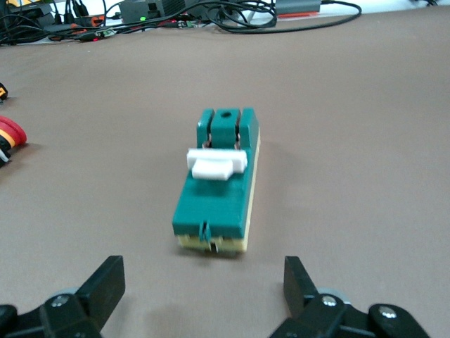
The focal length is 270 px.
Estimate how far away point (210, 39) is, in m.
0.518
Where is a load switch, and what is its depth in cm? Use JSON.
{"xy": [219, 183], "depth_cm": 18.3}
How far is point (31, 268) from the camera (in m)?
0.185
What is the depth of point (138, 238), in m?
0.193
